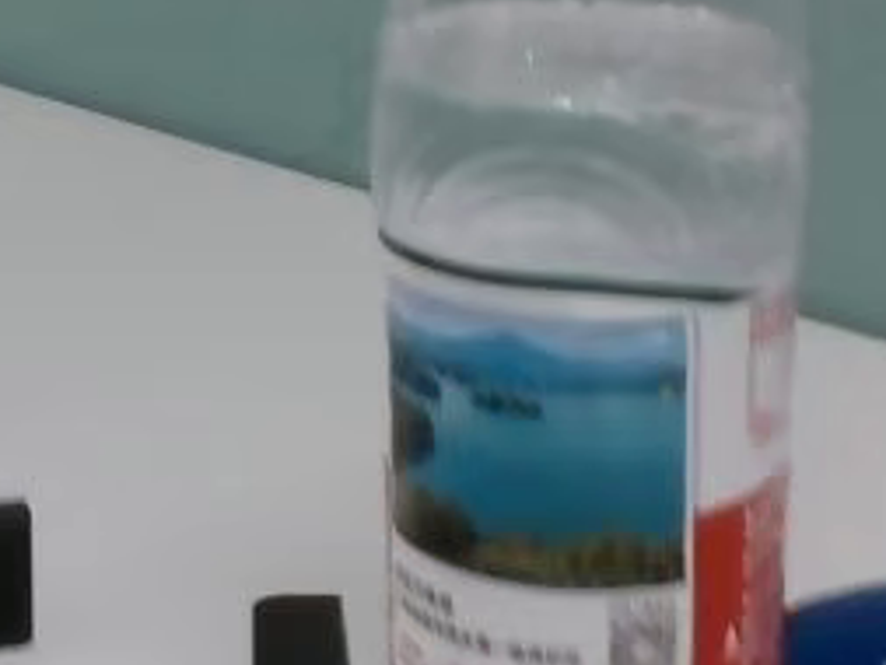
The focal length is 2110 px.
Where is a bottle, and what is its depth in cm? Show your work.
Position in the image: (586, 82)
Edges: (372, 189), (803, 189)
Size in the image = 803 − 372 = 431 px
Physical size ≈ 6.1 cm
Depth = focal length × physical size / size in the image = 2110 × 6.1 / 431 = 29.9 cm
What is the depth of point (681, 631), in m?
0.310
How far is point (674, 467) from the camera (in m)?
0.301
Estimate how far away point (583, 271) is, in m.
0.292
